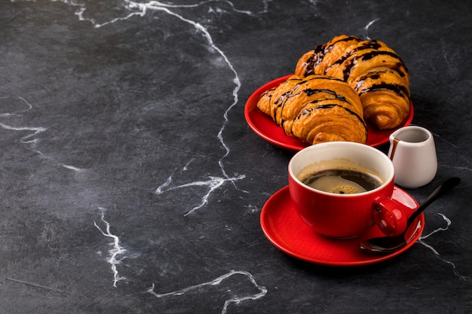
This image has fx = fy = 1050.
measured distance the red plate at (291, 142) to the croissant at (364, 75) - 10.0 centimetres
width across the red coffee cup - 10.6 centimetres
which farther the red plate at (291, 142) or the red coffee cup - the red plate
the red plate at (291, 142) length - 16.4 centimetres
